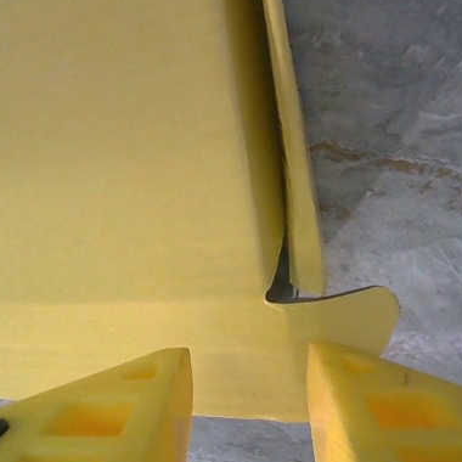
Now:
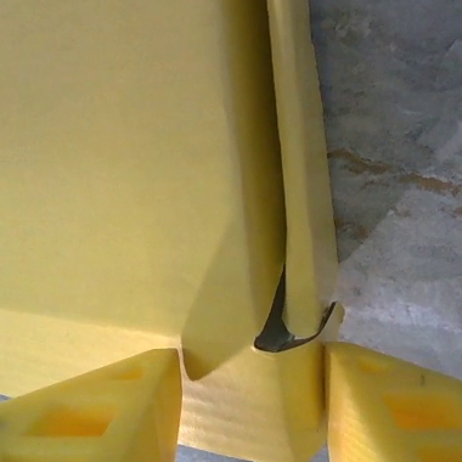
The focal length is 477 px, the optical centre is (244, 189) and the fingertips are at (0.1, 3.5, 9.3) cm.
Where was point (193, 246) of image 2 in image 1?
[207, 217]
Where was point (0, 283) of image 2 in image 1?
[18, 281]
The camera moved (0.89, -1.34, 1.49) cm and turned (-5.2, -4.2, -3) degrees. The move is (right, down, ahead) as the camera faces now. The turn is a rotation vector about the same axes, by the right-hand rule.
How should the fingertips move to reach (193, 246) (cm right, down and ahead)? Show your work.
Match in image 1: (207, 217)
Lens distortion: small
Corrected for the turn = (207, 217) rotated by (5.2, 4.2, 3) degrees = (242, 173)
Parallax in y = 173 - 246 = -73 px
Pixels from centre = 173 - 189 = -16 px
Depth = (focal length * move down - pixels from centre * move ahead) / parallax = (477 * (-1.34) - (-16) * 1.49) / (-73) = (-639.18 - (-23.84)) / (-73) = -615.34 / (-73) = 8.4 cm
Right of the camera = (x - centre x) * depth / focal length = (193 - 244) * 8.4 / 477 = -0.9 cm
Down from the camera = (y - centre y) * depth / focal length = (246 - 189) * 8.4 / 477 = 1.0 cm
From the fingertips = (right, down, depth) - fingertips = (-0.9, 1.0, 8.4) - (0.1, 3.5, 9.3) = (-1.0, -2.5, -0.9) cm
Between the fingers? no
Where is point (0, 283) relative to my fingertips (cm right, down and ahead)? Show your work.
Match in image 1: (18, 281)
Lens distortion: small
Corrected for the turn = (18, 281) rotated by (5.2, 4.2, 3) degrees = (59, 224)
Parallax in x = 59 - 0 = 59 px
Pixels from centre = 59 - 244 = -185 px
Depth = (focal length * move right - pixels from centre * move ahead) / parallax = (477 * 0.89 - (-185) * 1.49) / 59 = (424.53 - (-275.65)) / 59 = 700.18 / 59 = 11.9 cm
Right of the camera = (x - centre x) * depth / focal length = (0 - 244) * 11.9 / 477 = -6.1 cm
Down from the camera = (y - centre y) * depth / focal length = (283 - 189) * 11.9 / 477 = 2.3 cm
From the fingertips = (right, down, depth) - fingertips = (-6.1, 2.3, 11.9) - (0.1, 3.5, 9.3) = (-6.2, -1.2, 2.6) cm
Between the fingers? no
